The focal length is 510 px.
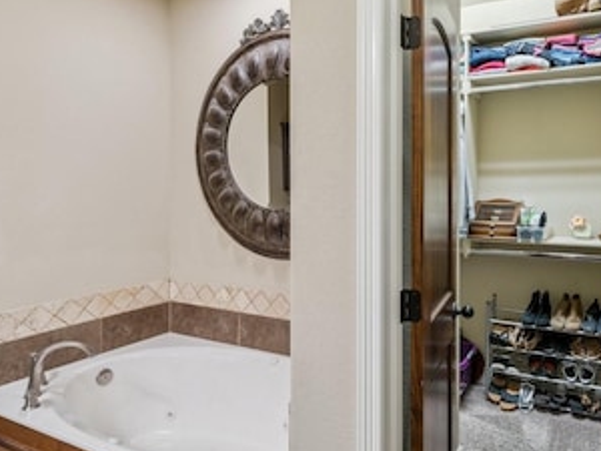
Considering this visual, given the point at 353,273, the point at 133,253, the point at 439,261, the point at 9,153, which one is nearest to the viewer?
the point at 353,273

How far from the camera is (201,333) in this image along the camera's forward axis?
3.19m

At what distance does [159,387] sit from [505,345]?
204 cm

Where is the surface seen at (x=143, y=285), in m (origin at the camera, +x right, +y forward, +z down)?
(-0.85, 3.22, 0.33)

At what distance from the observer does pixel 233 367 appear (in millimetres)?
2874

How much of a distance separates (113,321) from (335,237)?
2088mm

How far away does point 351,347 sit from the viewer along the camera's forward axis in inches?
52.0

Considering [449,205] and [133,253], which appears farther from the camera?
[133,253]

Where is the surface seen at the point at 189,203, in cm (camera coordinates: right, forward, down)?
(-61, 322, -14)

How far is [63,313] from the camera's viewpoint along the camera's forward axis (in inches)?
114

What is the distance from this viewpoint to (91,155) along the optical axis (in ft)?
9.72

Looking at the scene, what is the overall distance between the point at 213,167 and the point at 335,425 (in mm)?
1934

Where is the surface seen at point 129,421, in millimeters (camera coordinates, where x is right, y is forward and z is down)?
(-807, 2859, 972)

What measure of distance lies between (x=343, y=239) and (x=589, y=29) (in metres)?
2.39

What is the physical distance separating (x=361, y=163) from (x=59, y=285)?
2138 mm

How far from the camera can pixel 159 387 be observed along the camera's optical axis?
2.93 metres

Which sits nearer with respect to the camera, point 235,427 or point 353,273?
point 353,273

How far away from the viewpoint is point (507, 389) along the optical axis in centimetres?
315

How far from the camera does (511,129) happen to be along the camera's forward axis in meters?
3.21

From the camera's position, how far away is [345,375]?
1.34 metres

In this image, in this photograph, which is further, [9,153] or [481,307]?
[481,307]

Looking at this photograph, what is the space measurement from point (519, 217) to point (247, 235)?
1684mm

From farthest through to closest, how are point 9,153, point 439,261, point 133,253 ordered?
point 133,253 → point 9,153 → point 439,261
